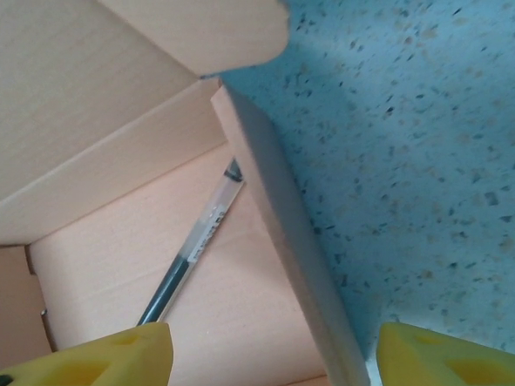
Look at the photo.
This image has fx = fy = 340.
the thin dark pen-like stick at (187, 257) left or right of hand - left
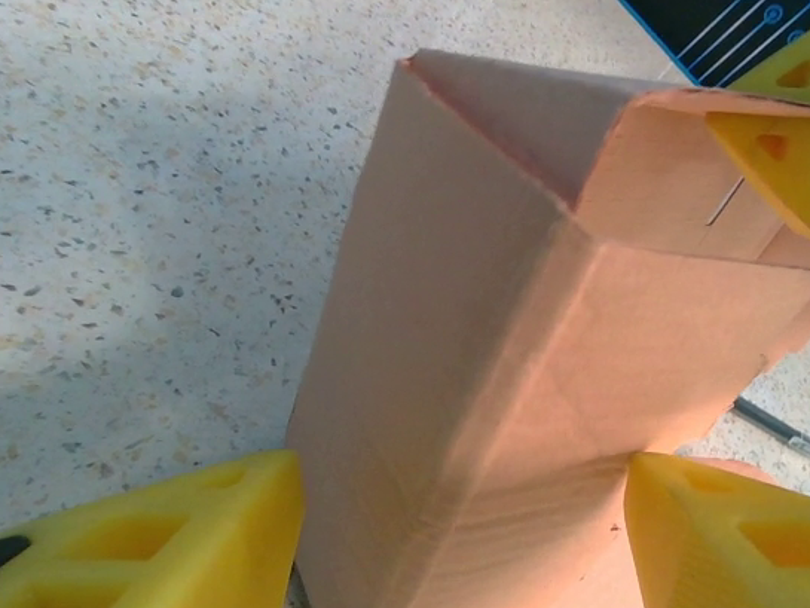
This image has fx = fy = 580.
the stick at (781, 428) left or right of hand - right
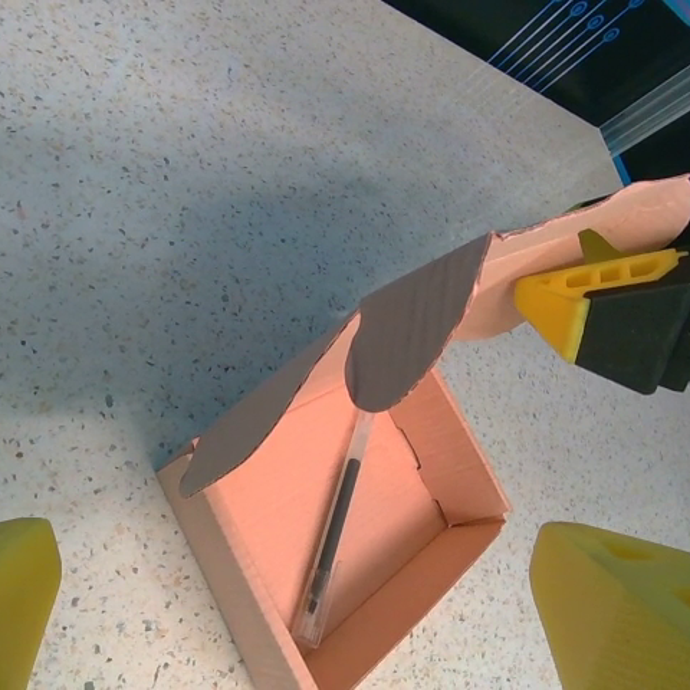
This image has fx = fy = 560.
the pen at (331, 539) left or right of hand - right
